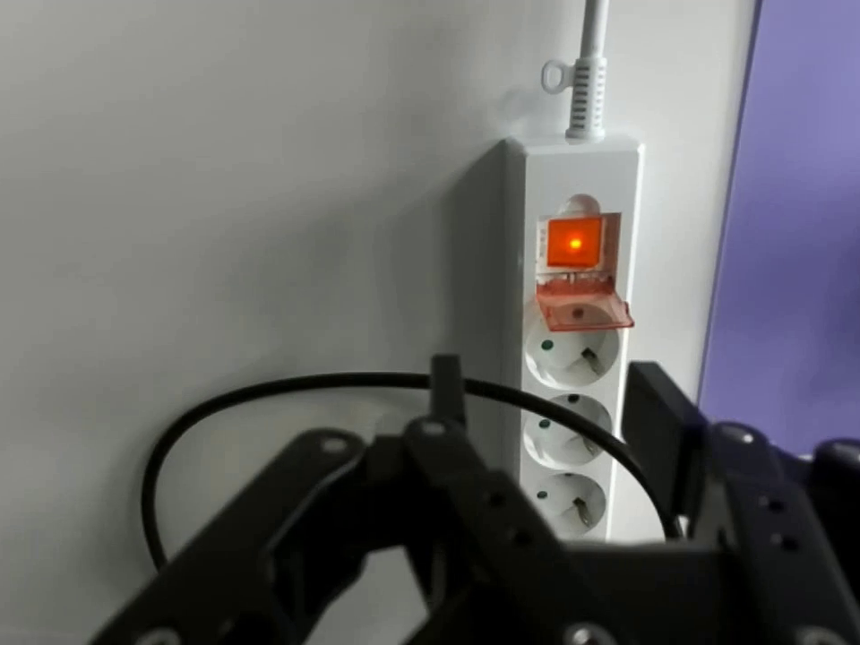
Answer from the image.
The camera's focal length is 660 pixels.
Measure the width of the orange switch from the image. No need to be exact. About 2 cm
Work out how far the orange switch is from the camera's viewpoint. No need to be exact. About 26 cm
